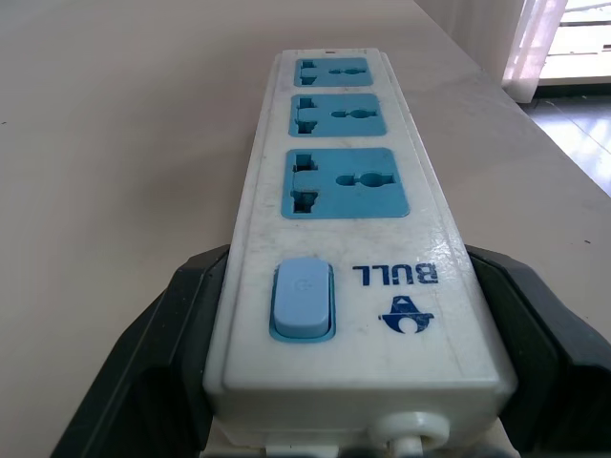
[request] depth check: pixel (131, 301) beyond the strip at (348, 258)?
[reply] yes
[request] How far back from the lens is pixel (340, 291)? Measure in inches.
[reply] 3.1 in
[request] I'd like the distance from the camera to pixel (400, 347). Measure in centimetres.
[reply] 6.8 cm
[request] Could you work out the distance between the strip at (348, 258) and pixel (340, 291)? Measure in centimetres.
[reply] 1.0 cm
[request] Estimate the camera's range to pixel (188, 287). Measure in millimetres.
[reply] 74 mm
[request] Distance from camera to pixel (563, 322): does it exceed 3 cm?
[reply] yes
